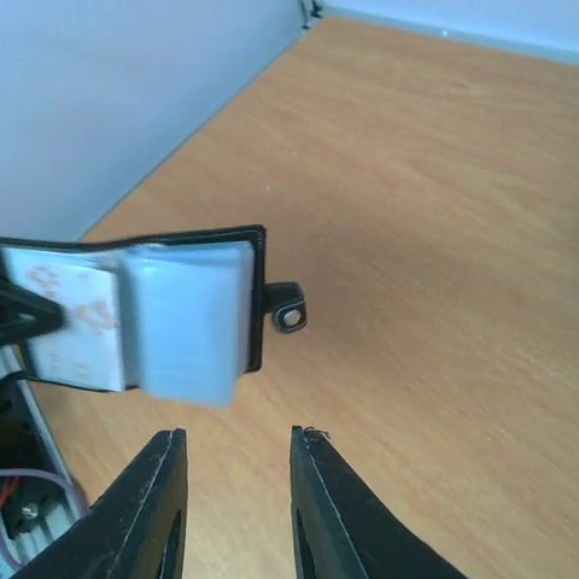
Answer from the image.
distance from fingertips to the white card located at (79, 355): 8.0 inches
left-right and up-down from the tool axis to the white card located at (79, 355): left by 3.7 inches, down by 3.3 inches
